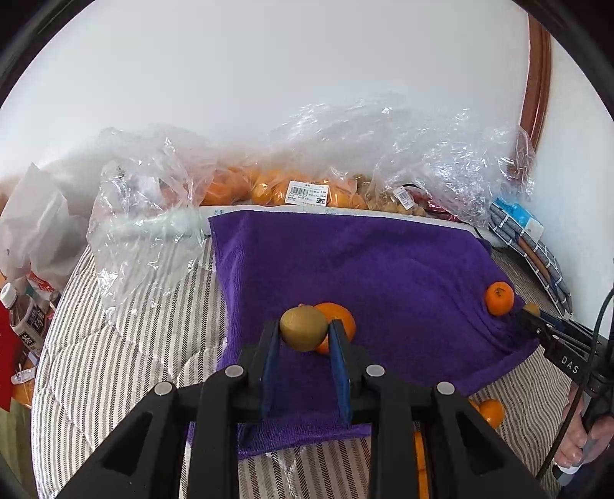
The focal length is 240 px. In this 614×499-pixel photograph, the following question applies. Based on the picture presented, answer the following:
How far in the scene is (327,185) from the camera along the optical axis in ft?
1.040

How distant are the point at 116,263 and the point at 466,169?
491 millimetres

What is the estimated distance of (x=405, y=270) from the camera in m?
0.254

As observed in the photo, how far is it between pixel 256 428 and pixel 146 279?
188mm

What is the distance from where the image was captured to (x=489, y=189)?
0.923ft

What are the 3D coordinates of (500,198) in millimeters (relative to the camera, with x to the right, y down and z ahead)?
(347, -119, 295)

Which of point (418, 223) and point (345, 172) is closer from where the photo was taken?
point (418, 223)

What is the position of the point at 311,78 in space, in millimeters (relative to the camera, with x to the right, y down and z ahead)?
(13, -295, 284)

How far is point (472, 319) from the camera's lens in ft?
0.686

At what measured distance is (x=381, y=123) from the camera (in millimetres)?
328

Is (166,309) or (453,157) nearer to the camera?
(166,309)

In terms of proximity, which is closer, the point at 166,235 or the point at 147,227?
the point at 147,227

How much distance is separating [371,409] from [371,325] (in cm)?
14.0

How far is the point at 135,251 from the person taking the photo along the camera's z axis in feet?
0.592

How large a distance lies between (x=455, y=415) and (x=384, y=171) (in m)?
0.357

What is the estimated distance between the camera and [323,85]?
0.293m

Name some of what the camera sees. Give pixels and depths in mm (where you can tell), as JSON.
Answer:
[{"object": "small orange", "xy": [499, 299], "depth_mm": 204}, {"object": "bottle", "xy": [23, 318]}, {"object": "large orange", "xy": [340, 316]}, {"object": "purple towel", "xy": [384, 269], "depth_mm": 252}, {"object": "brownish-green fruit", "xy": [302, 328], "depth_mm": 109}]

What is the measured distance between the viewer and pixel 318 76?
28.4 centimetres
